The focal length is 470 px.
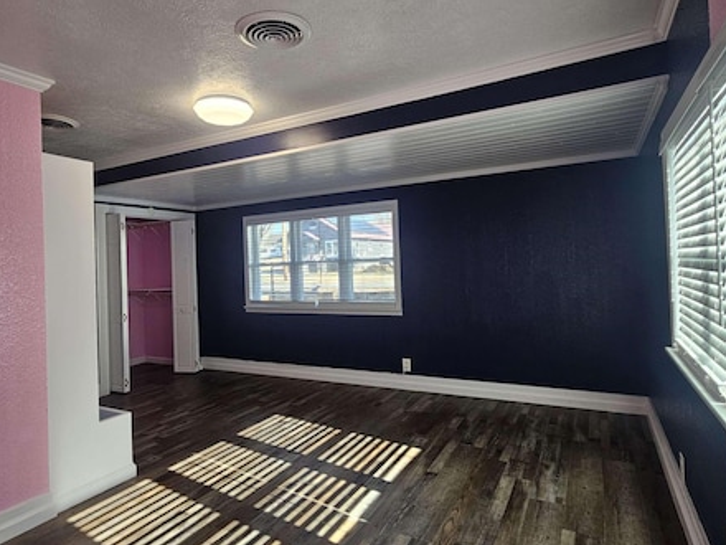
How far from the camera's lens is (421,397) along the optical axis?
484 cm

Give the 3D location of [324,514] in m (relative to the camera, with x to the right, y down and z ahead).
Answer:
(-0.22, 1.30, 2.55)

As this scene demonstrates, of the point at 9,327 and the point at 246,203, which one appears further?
the point at 246,203

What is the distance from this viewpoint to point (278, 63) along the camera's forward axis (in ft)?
8.14

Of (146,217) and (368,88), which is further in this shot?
(146,217)

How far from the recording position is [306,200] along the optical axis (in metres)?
5.69

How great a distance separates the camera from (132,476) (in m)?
2.97

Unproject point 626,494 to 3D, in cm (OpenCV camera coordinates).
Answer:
(145, 122, 272)

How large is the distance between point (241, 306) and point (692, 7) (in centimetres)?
546

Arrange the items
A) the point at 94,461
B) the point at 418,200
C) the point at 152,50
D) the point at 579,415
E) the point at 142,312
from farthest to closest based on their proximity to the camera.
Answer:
the point at 142,312, the point at 418,200, the point at 579,415, the point at 94,461, the point at 152,50

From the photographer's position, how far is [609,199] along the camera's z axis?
424 centimetres

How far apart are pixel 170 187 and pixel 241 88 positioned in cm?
241

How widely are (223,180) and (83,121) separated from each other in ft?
4.89

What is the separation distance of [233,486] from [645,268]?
3.65 m

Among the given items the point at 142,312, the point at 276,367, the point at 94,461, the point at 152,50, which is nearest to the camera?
the point at 152,50

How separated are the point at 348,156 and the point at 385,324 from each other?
85.4 inches

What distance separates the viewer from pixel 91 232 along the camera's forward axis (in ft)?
9.22

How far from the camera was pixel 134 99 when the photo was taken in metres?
2.86

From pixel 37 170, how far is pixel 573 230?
13.7 ft

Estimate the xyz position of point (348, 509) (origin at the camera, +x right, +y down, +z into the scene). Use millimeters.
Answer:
(-85, 1291, 2598)

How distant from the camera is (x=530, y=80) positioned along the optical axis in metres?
2.63

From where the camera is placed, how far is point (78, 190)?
2.73 metres

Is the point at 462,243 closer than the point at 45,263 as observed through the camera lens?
No
